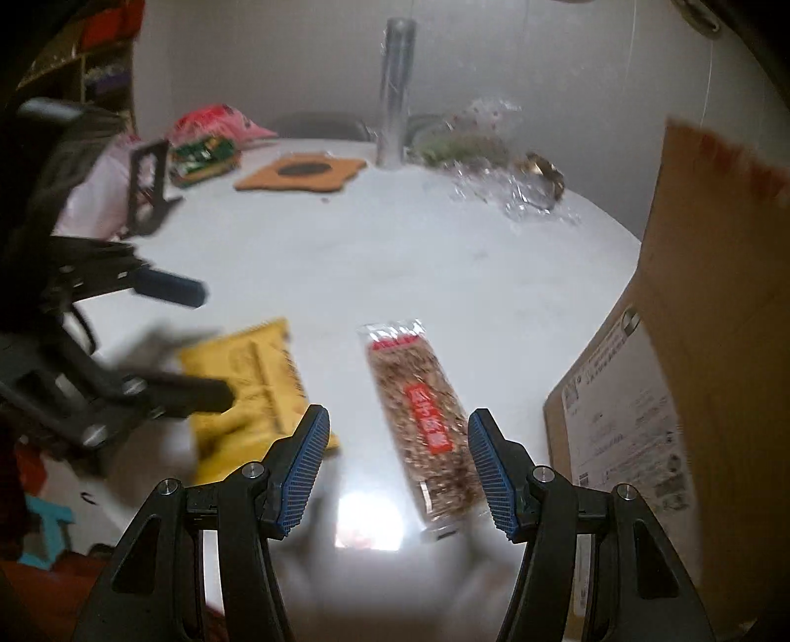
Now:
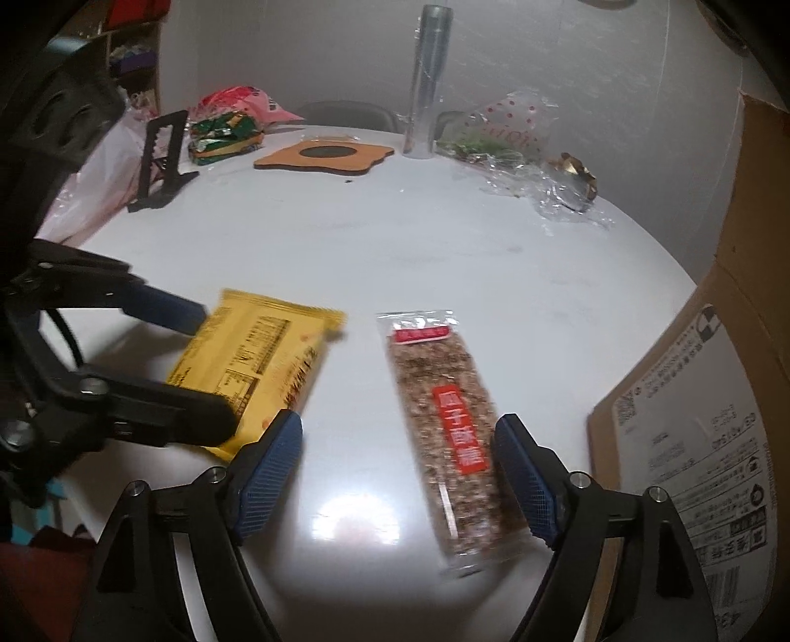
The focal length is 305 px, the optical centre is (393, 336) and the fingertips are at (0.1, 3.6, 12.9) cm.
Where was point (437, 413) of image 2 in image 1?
[409, 407]
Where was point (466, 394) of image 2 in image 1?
[433, 390]
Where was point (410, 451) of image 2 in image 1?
[389, 438]
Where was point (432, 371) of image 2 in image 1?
[404, 373]
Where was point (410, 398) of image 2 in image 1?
[387, 396]
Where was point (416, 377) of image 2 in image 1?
[391, 379]
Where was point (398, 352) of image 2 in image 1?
[376, 358]
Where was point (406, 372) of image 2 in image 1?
[383, 375]
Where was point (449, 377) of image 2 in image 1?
[418, 377]
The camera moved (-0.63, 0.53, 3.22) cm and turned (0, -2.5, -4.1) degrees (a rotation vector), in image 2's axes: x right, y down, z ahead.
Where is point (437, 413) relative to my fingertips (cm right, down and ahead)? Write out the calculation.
Same point in image 1: (409, 407)
Lens distortion: small
With the camera's turn undone = (409, 407) rotated by (0, 2.5, 4.1) degrees = (417, 409)
Shift in x = 417 - 437 = -20 px
Pixels from centre = 417 - 393 = 24 px
Depth = (focal length × move right - pixels from centre × move ahead) / shift = (305 × (-0.63) - 24 × 3.22) / (-20) = (-192.15 - 77.28) / (-20) = -269.43 / (-20) = 13.5 cm
Right of the camera = (x - centre x) × depth / focal length = (437 - 393) × 13.5 / 305 = 1.9 cm
Down from the camera = (y - centre y) × depth / focal length = (413 - 336) × 13.5 / 305 = 3.4 cm
Offset = (right, down, depth) - fingertips = (1.9, 3.4, 13.5) - (0.1, 3.6, 12.9) = (1.8, -0.2, 0.6) cm
Is that point where the fingertips would close? maybe
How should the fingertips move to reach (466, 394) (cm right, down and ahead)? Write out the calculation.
Same point in image 1: (433, 390)
Lens distortion: too large to triangulate
Depth by eye ≈ 13.8 cm
Right of the camera = (x - centre x) × depth / focal length = (466 - 393) × 13.8 / 305 = 3.3 cm
Down from the camera = (y - centre y) × depth / focal length = (394 - 336) × 13.8 / 305 = 2.6 cm
Offset = (right, down, depth) - fingertips = (3.3, 2.6, 13.8) - (0.1, 3.6, 12.9) = (3.2, -1.0, 0.9) cm
Is that point where the fingertips would close? maybe
